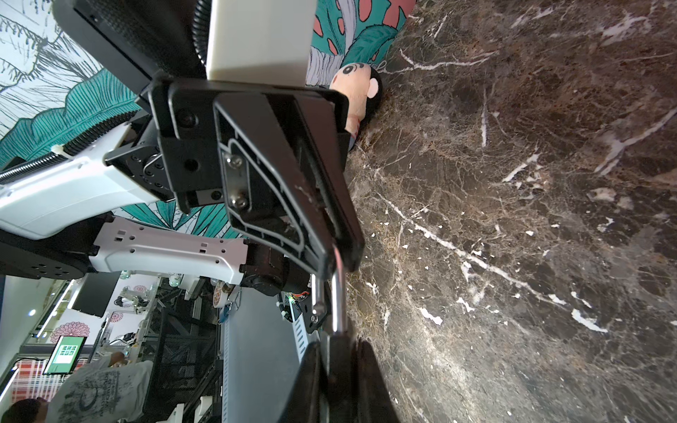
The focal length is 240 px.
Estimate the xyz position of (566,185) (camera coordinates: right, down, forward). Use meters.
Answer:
(0.220, -0.030, 0.225)

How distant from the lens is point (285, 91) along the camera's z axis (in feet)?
0.369

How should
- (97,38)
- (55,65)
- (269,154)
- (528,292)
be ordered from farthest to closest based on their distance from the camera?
(55,65) > (528,292) > (97,38) > (269,154)

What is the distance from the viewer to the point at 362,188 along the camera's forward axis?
0.463m

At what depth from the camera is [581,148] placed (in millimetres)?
225

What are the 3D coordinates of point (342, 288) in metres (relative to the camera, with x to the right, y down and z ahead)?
(0.002, 0.022, 0.082)

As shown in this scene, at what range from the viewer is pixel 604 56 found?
234mm

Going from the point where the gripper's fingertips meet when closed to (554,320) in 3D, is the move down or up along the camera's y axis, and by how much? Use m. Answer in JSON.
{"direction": "down", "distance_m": 0.031}

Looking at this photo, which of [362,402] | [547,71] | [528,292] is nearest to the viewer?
[362,402]

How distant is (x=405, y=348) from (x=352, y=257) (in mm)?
271

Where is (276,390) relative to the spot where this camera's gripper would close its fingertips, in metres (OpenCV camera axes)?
(-0.117, 0.271, 0.381)

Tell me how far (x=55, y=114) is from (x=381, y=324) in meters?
0.720

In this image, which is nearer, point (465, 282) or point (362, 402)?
point (362, 402)

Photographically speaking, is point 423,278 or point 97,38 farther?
point 423,278

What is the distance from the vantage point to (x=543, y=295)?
21.5 cm

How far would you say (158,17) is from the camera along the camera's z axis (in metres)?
0.134

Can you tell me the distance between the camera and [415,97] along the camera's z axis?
42.4 cm

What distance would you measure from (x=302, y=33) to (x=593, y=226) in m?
0.269

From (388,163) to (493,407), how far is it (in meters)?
0.336

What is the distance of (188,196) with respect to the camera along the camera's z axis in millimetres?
132

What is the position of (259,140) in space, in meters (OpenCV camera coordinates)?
(-0.029, -0.028, 0.091)

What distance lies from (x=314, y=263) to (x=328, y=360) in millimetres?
29

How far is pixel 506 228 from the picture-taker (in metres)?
0.253

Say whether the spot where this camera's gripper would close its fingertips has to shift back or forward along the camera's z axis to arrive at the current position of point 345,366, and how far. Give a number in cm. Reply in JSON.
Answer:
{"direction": "back", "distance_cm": 2.1}

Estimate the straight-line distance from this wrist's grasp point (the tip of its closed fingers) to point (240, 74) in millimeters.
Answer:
125

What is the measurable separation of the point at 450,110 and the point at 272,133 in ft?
1.150

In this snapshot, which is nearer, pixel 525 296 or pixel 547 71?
pixel 525 296
